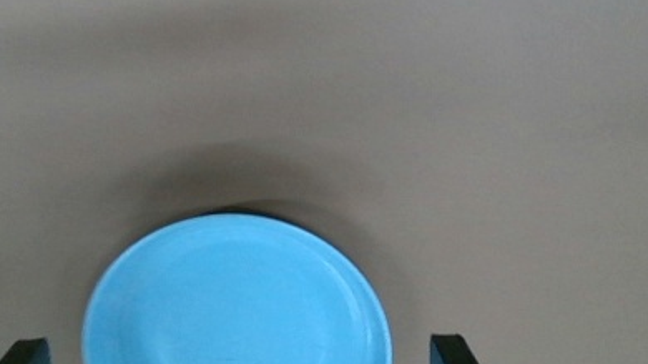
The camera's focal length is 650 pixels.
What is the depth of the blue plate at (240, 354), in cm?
41.6
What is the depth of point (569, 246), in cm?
40.8
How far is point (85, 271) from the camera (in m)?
0.426
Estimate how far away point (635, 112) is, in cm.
38.4
